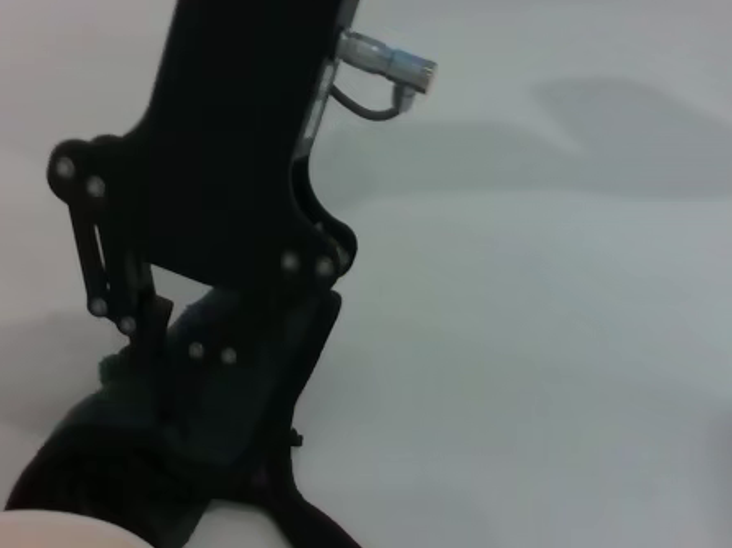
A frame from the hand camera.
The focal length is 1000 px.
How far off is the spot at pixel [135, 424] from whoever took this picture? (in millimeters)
277mm
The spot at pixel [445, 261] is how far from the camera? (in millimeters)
432mm
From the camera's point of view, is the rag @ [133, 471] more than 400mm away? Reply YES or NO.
NO
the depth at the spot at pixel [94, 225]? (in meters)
0.267m
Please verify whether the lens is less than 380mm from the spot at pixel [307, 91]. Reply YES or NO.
YES
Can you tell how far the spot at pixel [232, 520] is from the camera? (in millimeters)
311mm
